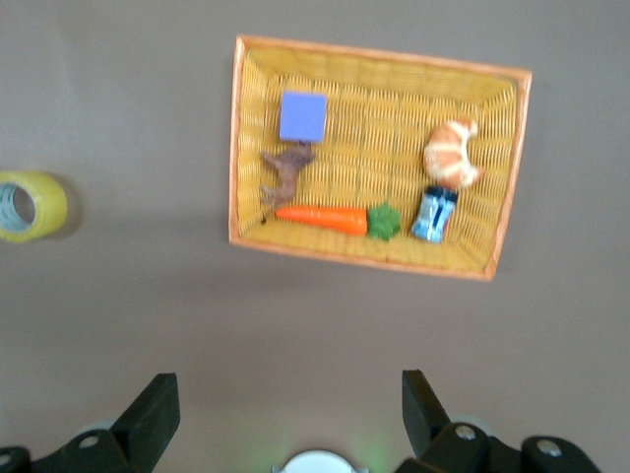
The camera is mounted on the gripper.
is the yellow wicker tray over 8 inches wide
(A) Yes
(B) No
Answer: A
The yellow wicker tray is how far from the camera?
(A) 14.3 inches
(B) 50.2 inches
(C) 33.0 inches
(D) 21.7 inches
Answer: D
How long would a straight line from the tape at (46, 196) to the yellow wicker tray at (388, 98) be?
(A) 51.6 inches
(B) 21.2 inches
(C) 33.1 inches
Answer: B
